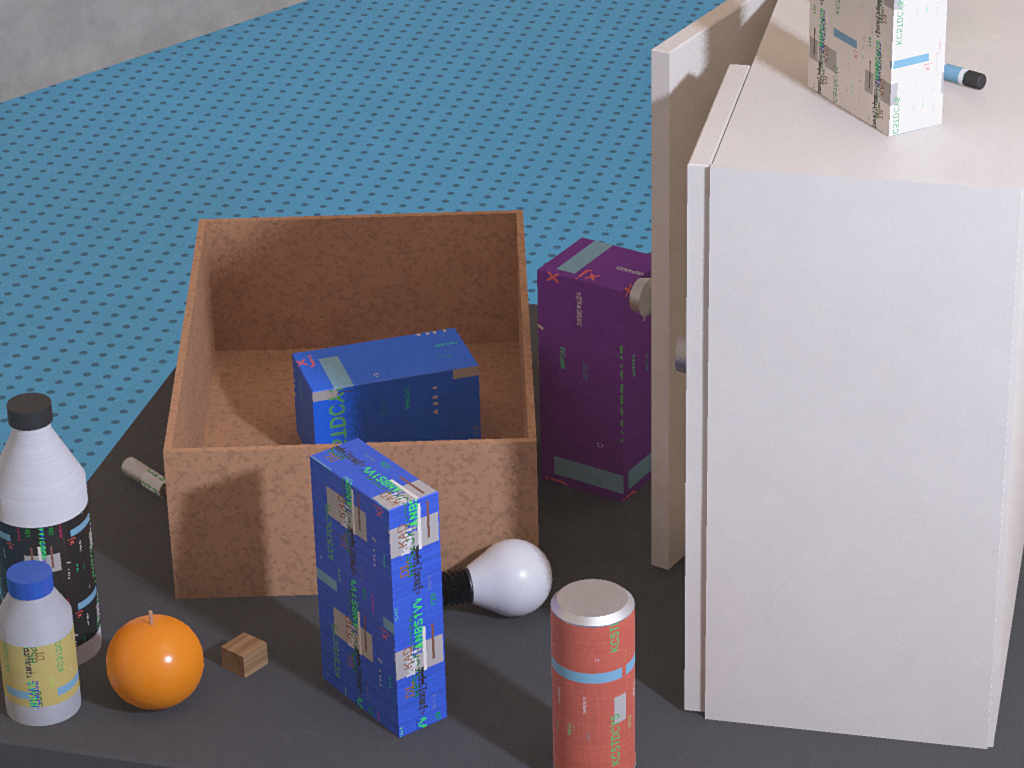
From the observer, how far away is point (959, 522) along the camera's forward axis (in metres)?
1.98

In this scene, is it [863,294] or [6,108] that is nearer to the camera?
[863,294]

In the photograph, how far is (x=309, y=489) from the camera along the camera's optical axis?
2.20m

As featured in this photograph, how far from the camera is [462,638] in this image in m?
2.18

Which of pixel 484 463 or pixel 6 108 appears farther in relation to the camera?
pixel 6 108

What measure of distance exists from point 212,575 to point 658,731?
1.172 feet

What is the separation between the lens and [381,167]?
4933mm

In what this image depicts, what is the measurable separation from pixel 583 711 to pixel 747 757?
0.433ft

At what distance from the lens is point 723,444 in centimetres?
198.7

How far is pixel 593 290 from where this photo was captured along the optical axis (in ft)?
7.45

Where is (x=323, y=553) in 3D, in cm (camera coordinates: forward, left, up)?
(208.5, 12.5, -11.3)

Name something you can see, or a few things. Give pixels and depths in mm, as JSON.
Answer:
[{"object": "bottle", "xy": [37, 648], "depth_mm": 2070}, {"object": "can", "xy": [593, 675], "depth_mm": 1971}]

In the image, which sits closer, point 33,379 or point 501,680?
point 501,680

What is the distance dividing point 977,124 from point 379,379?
594mm

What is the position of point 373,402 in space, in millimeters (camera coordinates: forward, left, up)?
(2373, 105, -14)

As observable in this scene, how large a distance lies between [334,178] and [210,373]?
2408mm

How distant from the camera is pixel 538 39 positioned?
17.680 feet

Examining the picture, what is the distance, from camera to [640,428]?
233.4 centimetres
